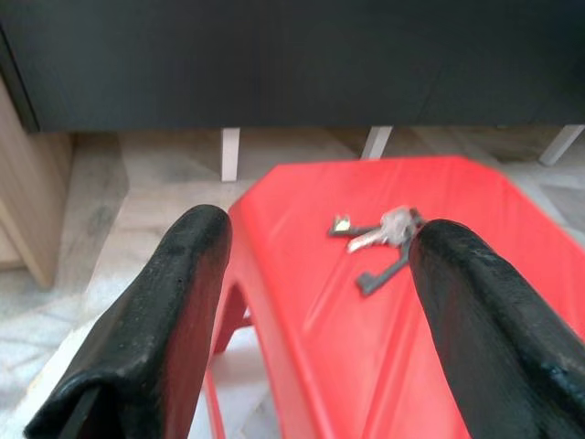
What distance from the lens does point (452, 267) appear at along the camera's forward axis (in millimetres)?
81

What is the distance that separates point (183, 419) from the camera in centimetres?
6.8

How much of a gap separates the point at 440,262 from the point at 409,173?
278 millimetres

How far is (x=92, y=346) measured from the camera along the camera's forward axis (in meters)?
0.057

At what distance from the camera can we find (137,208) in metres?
0.854

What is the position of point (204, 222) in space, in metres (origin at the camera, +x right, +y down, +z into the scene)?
(-0.022, 0.000, 0.092)

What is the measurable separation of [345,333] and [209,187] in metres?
0.782

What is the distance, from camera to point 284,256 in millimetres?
254

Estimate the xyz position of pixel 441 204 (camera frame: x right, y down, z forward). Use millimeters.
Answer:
(130, -15, 321)

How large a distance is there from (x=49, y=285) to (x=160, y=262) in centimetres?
74.9

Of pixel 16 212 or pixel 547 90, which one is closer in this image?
pixel 16 212

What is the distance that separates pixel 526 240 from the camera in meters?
0.307

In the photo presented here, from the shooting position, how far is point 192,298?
0.069 meters

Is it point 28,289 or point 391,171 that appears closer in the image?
point 391,171

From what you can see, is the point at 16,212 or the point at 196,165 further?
the point at 196,165

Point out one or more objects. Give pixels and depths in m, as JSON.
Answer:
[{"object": "keys", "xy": [384, 240], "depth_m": 0.271}]

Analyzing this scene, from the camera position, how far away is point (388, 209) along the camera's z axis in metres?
0.302

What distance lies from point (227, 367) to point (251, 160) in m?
0.591
